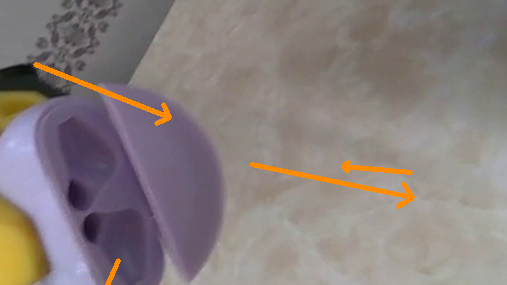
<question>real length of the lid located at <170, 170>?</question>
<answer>It measures roughly 4.0 cm.</answer>
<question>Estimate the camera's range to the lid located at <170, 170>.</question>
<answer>It's about 12.3 cm away.</answer>
